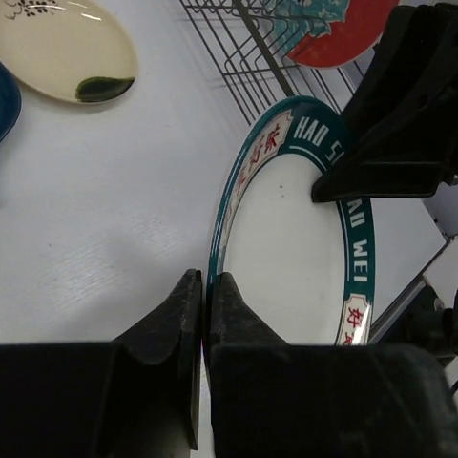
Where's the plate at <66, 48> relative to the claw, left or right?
left

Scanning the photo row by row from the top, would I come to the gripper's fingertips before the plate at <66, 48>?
No

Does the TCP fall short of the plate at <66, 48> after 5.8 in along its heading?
Yes

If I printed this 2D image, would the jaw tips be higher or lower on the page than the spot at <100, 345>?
Higher

